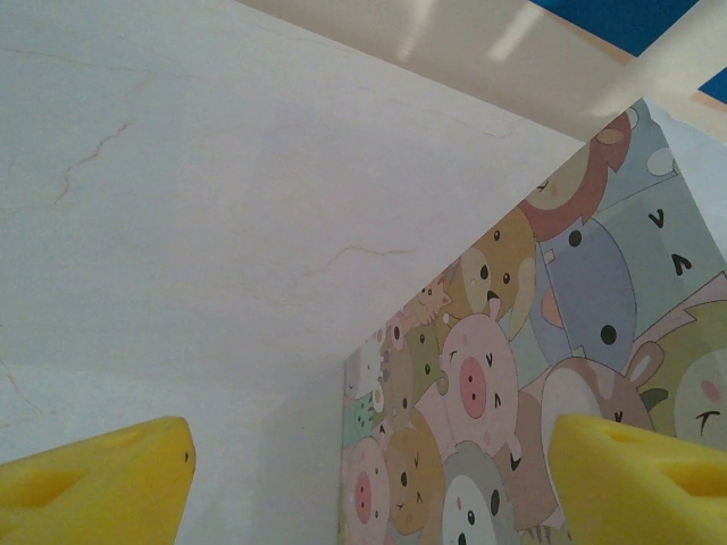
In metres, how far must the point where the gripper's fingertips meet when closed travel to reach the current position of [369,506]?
0.198

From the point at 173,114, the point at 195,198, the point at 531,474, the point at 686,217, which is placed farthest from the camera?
the point at 173,114

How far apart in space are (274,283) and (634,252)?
0.885 feet

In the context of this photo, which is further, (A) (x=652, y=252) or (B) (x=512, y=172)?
(B) (x=512, y=172)

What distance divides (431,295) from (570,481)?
163mm

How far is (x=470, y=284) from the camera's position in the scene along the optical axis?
0.213m

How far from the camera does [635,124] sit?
5.60 inches

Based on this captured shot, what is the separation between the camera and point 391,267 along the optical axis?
1.355 ft

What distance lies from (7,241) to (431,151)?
0.403 m

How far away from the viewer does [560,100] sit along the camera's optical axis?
64.4 cm

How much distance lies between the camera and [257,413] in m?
0.305

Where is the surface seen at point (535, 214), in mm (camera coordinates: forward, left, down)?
(178, -69, -23)

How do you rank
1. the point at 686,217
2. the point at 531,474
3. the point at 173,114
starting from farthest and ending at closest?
the point at 173,114 > the point at 531,474 > the point at 686,217

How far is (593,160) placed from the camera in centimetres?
15.5

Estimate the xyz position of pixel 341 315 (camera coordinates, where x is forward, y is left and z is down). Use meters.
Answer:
(0.368, 0.019, 0.035)

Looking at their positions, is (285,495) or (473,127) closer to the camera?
(285,495)

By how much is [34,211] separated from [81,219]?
2.8 centimetres

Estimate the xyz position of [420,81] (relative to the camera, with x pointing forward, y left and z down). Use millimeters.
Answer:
(573, -73, -246)

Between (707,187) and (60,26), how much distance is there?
0.482m

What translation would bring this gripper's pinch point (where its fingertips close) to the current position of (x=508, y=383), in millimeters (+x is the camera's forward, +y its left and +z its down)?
(82, -55, 9)

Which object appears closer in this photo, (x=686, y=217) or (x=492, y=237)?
(x=686, y=217)

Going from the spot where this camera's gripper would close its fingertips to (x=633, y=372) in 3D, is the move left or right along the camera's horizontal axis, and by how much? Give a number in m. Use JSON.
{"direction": "right", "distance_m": 0.076}

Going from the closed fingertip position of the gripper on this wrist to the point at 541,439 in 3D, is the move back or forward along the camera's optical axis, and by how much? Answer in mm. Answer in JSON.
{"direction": "forward", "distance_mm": 62}

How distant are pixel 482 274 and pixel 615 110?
0.608 m

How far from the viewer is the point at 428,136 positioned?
52.7 cm

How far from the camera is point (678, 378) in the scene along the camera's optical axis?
11.6cm

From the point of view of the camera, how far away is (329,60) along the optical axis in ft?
1.691
